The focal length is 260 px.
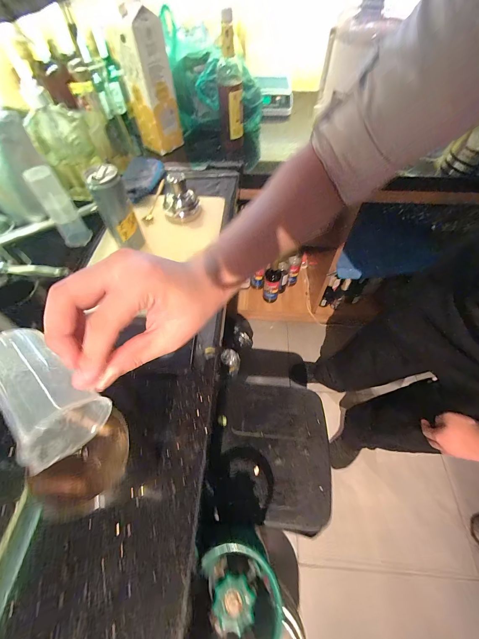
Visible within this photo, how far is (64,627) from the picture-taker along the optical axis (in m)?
0.251

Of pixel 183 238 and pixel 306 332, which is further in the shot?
pixel 306 332

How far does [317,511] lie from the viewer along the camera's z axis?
0.589 meters

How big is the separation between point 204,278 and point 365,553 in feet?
3.974

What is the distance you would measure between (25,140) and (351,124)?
55.4 centimetres

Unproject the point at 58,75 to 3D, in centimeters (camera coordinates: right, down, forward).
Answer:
(-47.4, -63.6, 66.6)

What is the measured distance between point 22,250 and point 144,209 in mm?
261

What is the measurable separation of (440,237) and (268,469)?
41.97 inches

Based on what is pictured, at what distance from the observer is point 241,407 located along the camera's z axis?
0.714m

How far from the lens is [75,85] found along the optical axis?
0.691 m

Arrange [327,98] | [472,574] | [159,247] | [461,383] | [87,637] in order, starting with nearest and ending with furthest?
[87,637] < [461,383] < [159,247] < [327,98] < [472,574]

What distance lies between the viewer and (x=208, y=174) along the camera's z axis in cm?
68.2

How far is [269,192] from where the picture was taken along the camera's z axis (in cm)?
29.8

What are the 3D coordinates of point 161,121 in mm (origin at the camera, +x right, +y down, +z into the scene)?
(-214, -542, 701)

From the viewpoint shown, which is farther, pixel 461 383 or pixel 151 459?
pixel 461 383

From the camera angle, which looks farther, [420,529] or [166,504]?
[420,529]

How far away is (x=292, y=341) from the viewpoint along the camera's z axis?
141.1 centimetres

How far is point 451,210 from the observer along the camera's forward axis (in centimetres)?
93.9

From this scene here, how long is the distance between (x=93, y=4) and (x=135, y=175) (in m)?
0.387

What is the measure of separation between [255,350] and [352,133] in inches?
42.33

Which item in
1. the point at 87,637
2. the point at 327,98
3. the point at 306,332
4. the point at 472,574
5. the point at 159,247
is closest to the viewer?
the point at 87,637

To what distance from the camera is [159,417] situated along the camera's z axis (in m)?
0.353

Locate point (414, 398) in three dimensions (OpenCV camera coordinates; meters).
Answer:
(0.481, 0.216, 0.702)
